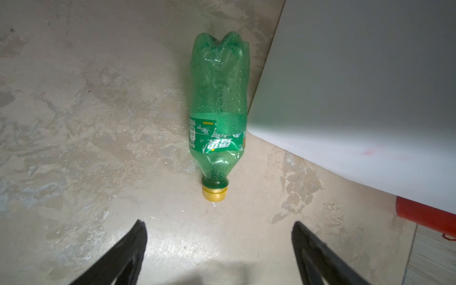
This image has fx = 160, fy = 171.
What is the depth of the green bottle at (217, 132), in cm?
15.3
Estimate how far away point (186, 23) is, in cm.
18.3
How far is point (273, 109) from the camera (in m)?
0.168
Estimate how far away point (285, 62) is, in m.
0.178
